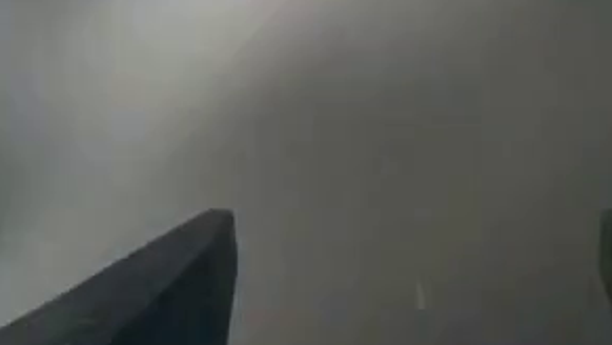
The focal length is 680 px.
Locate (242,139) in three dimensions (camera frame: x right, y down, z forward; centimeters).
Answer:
(-2.5, -1.4, 28.2)

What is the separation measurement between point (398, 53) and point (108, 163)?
4.98 inches

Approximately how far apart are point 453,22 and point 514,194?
0.255 feet

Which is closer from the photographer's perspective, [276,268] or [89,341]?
[89,341]

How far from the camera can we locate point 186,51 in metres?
0.276

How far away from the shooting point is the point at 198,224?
10.2 cm

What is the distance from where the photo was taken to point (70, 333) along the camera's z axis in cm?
6.9

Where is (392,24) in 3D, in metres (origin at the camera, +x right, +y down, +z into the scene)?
(0.036, -0.061, 0.274)

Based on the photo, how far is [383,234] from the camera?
11.39 inches

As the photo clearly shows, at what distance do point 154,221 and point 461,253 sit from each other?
0.425 feet

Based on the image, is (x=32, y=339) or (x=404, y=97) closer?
(x=32, y=339)

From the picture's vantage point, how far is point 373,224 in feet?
0.946

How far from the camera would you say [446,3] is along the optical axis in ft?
0.896

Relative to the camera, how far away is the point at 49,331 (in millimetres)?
69

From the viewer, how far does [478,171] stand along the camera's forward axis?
285 millimetres

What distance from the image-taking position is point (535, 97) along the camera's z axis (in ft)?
0.919

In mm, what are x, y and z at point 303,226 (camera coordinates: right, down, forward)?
(0, 22, 288)

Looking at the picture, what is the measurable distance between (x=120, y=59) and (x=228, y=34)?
44 millimetres

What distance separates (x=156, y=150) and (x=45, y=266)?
0.219ft

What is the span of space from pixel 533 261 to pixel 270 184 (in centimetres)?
11.8

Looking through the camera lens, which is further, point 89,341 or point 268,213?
point 268,213
